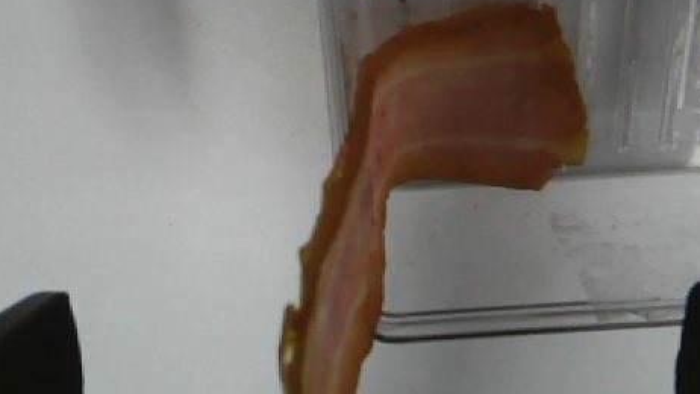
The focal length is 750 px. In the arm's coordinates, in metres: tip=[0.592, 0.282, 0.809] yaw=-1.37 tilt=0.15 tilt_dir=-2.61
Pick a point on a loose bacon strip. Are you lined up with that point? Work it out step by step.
Loose bacon strip: at (429, 111)
Where the gripper would land: (374, 294)
Offset right in the picture ~ 0.016 m
Offset up in the picture ~ 0.008 m
Picture right, in the arm's axes = (cos(yaw), sin(yaw)) = (cos(-1.37), sin(-1.37)) = (0.199, -0.980)
Picture up, in the arm's axes = (-sin(yaw), cos(yaw)) = (0.980, 0.199)
Move = offset right * picture right + offset up * picture up = 0.016 * (0.199, -0.980) + 0.008 * (0.980, 0.199) = (0.011, -0.014) m
Goal = tip + move = (0.592, 0.282) + (0.011, -0.014) = (0.603, 0.268) m
Length of the move = sqrt(0.011**2 + (-0.014)**2) = 0.018 m
Lined up (within 0.02 m)? 0.018 < 0.02, so yes
